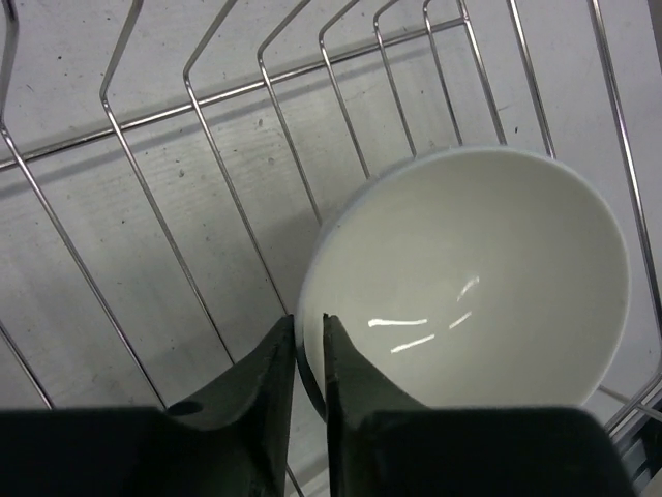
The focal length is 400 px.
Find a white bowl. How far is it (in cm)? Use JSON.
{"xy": [470, 271], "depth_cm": 17.4}
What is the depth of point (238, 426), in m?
0.057
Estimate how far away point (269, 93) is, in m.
0.193
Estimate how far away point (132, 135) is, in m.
0.170
